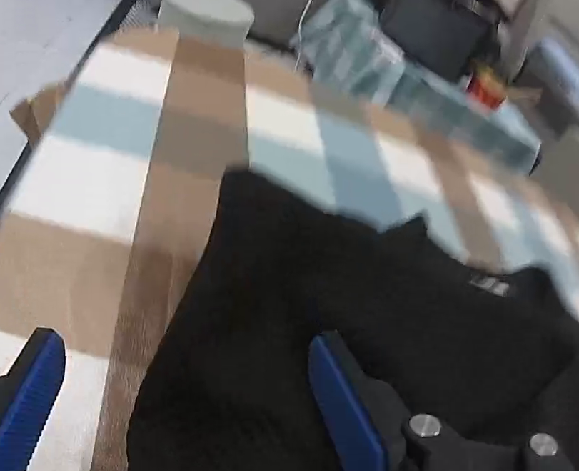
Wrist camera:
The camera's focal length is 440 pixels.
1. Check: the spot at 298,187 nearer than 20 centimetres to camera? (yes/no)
no
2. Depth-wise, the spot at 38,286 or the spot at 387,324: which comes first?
the spot at 38,286
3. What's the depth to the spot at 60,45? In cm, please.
116 centimetres
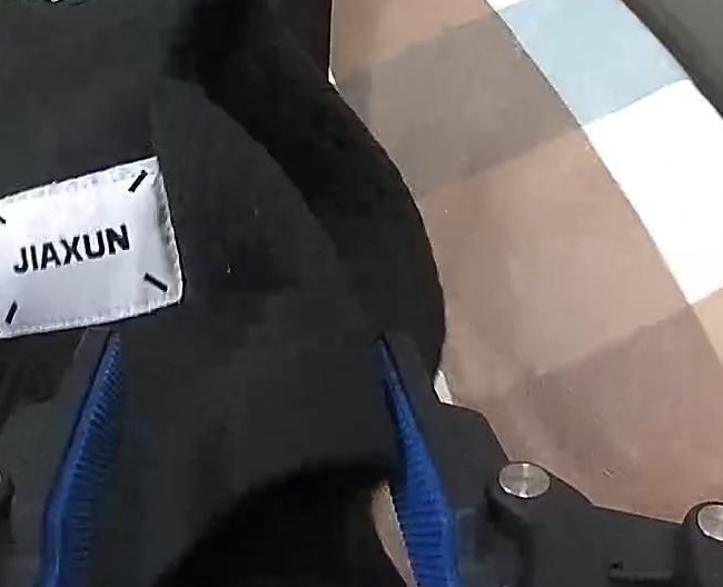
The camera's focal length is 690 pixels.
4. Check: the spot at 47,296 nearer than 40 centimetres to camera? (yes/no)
yes
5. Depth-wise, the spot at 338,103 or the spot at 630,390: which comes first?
the spot at 630,390
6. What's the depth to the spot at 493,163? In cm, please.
21 centimetres
